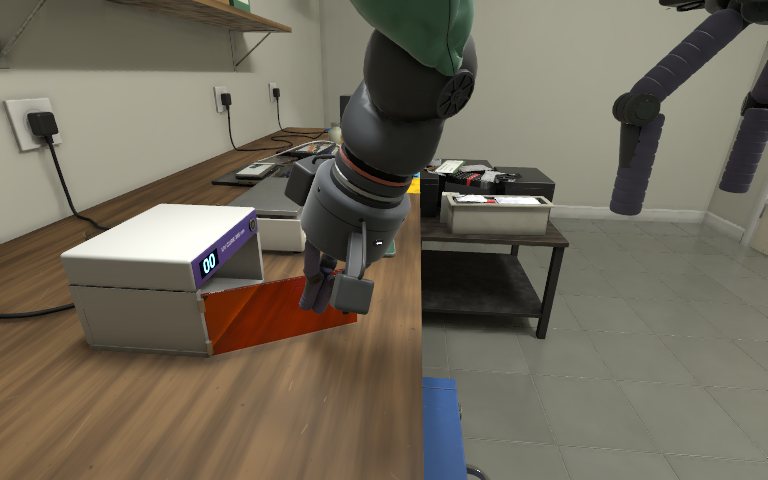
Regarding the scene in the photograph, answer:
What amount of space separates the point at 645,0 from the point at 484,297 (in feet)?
7.50

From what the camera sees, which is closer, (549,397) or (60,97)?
(60,97)

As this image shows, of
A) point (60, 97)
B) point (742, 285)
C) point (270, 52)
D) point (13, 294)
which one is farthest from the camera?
point (742, 285)

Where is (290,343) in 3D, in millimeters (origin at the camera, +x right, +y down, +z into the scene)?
(-102, 113, 427)

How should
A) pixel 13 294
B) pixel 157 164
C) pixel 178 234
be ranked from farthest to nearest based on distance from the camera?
pixel 157 164 > pixel 13 294 > pixel 178 234

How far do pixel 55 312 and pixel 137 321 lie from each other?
0.17m

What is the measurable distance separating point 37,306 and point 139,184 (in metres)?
0.58

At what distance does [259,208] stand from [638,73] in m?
3.00

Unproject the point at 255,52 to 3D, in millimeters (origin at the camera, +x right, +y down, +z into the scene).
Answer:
(-543, -793, 1651)

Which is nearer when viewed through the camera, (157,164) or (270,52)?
(157,164)

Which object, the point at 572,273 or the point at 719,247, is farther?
the point at 719,247

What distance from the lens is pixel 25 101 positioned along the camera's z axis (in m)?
0.68

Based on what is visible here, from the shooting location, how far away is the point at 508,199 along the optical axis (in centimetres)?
150.2

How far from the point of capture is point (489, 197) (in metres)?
1.55

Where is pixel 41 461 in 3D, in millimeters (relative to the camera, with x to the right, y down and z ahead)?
(-258, 167, 294)

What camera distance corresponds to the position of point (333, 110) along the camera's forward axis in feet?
9.52

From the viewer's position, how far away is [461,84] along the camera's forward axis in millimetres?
245

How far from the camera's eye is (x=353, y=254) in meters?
0.29

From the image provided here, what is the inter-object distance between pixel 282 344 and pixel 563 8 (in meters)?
2.95

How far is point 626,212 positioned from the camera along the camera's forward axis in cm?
19.1

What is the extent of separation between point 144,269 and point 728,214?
358.8 centimetres

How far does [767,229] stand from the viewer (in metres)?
2.46

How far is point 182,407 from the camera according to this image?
0.34 m
